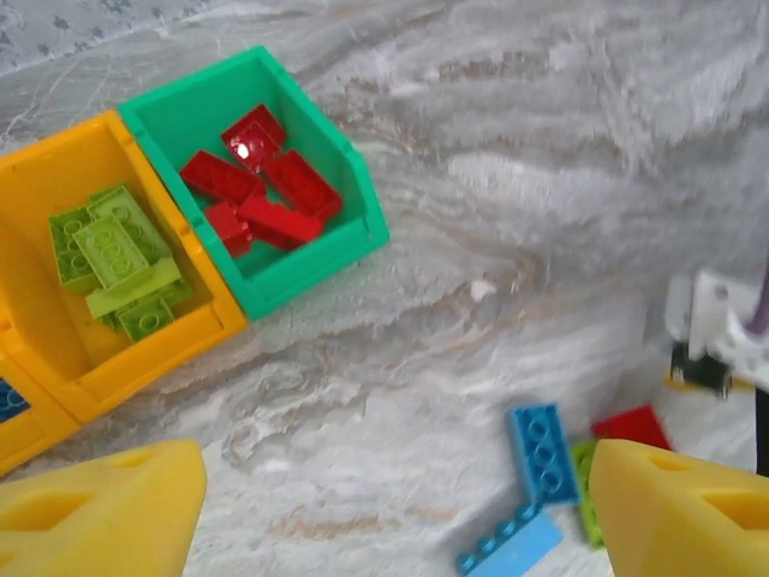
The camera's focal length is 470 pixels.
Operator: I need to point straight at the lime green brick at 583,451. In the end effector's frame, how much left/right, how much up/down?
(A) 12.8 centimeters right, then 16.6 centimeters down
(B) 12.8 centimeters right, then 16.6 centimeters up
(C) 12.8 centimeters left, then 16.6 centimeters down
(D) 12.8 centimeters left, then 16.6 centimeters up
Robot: A
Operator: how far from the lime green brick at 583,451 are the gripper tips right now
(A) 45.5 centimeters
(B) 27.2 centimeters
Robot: B
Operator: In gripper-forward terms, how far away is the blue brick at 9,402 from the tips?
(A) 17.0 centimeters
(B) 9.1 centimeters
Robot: A
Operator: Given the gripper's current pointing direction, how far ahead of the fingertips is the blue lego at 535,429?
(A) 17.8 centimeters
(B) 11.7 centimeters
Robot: A
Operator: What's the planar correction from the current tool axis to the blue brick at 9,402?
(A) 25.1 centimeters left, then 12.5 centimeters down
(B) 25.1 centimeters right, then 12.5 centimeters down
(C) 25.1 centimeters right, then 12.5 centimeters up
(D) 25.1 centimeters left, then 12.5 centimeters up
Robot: A
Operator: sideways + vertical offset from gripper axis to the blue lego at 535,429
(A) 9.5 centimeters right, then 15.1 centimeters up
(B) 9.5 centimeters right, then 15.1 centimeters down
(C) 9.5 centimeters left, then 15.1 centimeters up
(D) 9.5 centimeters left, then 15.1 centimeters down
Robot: B
